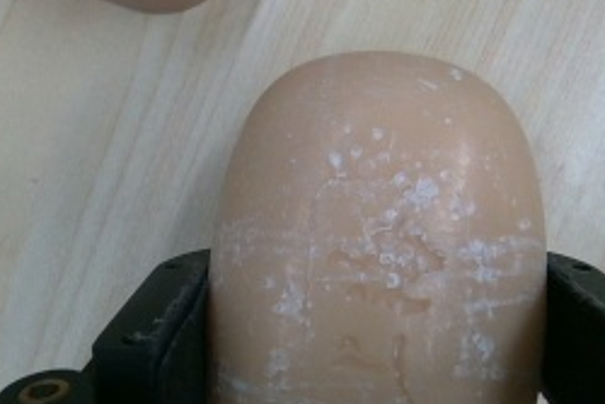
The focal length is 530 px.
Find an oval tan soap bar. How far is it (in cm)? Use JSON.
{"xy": [378, 260], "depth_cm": 7.2}
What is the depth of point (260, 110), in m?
0.09
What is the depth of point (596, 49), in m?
0.13
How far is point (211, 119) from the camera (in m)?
0.13
